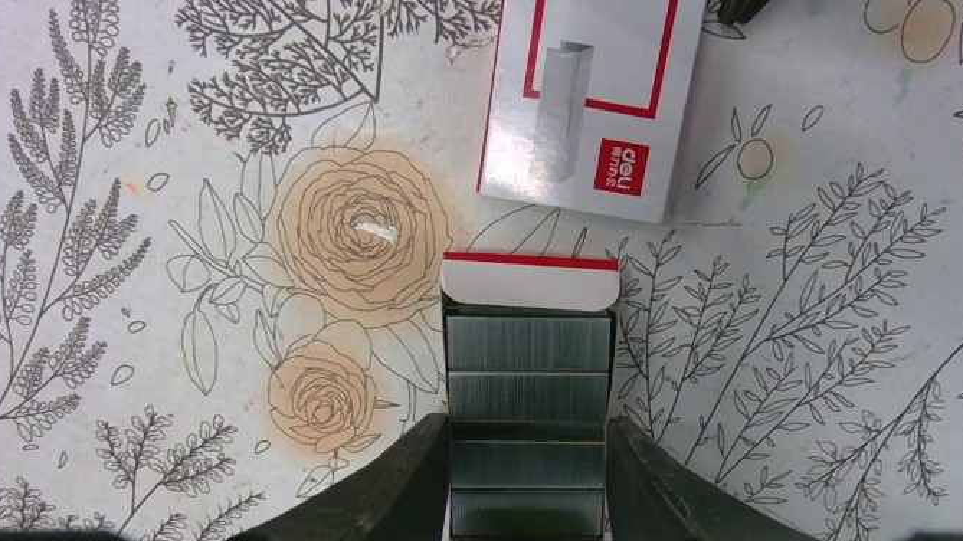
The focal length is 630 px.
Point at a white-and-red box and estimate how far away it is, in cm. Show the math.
Position in the image: (593, 58)
Edge pixels: (492, 81), (683, 112)
Size in the image = sqrt((683 - 492)^2 + (112 - 81)^2) = 193 px
Physical size ≈ 3.8 cm
Depth = focal length * physical size / size in the image = 630 * 3.8 / 193 = 12.4 cm
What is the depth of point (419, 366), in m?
0.148
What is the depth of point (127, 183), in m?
0.136
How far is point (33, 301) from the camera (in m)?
0.143
